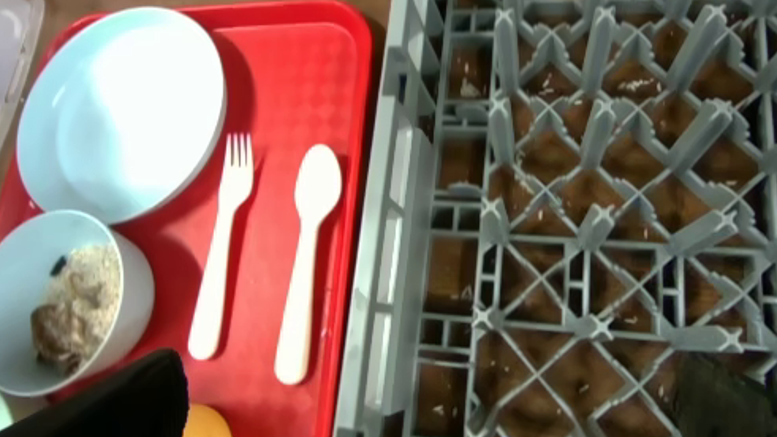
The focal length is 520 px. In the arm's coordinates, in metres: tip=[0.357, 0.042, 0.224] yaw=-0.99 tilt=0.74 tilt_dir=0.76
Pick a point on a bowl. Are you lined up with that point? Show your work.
Bowl: at (15, 277)
Where the gripper would land if lowered vertically: (492, 354)
Error right in the picture ≈ -0.329 m
Error up in the picture ≈ 0.047 m
Picture right, in the arm's axes = (cos(yaw), sin(yaw)) = (cos(-0.99), sin(-0.99)) = (0.549, -0.836)
Picture up, in the arm's axes = (-sin(yaw), cos(yaw)) = (0.836, 0.549)
Move = error right × picture right + error up × picture up = -0.329 × (0.549, -0.836) + 0.047 × (0.836, 0.549) = (-0.141, 0.301) m
New position = tip + move = (0.357, 0.042) + (-0.141, 0.301) = (0.216, 0.343) m
Distance to move = √((-0.141)² + 0.301²) = 0.332 m
Lined up (within 0.02 m)? 0.332 ≥ 0.02, so no
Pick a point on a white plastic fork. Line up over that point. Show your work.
White plastic fork: at (236, 179)
Where the gripper would land if lowered vertically: (492, 354)
Error right in the picture ≈ -0.183 m
Error up in the picture ≈ 0.119 m
Picture right, in the arm's axes = (cos(yaw), sin(yaw)) = (cos(-0.99), sin(-0.99)) = (0.549, -0.836)
Picture up, in the arm's axes = (-sin(yaw), cos(yaw)) = (0.836, 0.549)
Move = error right × picture right + error up × picture up = -0.183 × (0.549, -0.836) + 0.119 × (0.836, 0.549) = (-0.001, 0.218) m
New position = tip + move = (0.357, 0.042) + (-0.001, 0.218) = (0.356, 0.260) m
Distance to move = √((-0.001)² + 0.218²) = 0.218 m
Lined up already (within 0.02 m)? 0.218 ≥ 0.02, so no
